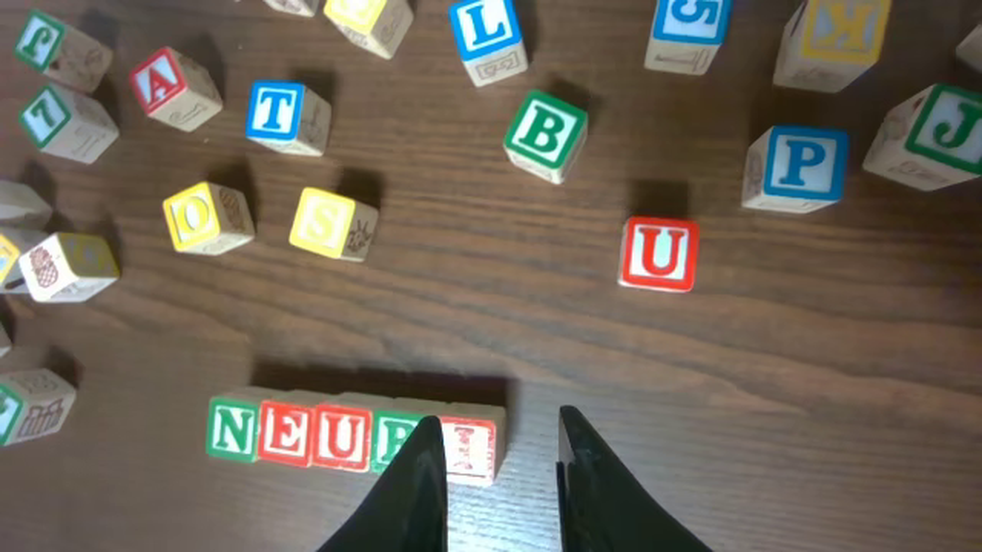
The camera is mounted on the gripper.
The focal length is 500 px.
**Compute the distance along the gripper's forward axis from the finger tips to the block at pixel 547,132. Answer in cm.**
Looks like 16.3 centimeters.

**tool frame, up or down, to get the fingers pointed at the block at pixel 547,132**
Move the gripper up.

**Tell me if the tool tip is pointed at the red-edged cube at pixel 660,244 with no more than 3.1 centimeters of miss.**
no

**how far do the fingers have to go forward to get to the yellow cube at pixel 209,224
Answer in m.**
Around 0.175 meters forward.

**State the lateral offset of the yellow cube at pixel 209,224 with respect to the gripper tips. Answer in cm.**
It's 14.7 centimeters left.

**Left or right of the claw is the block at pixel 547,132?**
My answer: right.

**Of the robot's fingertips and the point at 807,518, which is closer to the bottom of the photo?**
The point at 807,518 is nearer the bottom of the photo than the robot's fingertips.

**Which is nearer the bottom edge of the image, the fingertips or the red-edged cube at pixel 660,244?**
The fingertips are nearer the bottom of the image than the red-edged cube at pixel 660,244.

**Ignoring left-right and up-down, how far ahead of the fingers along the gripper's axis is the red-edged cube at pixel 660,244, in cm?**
Estimated 13.1 centimeters.

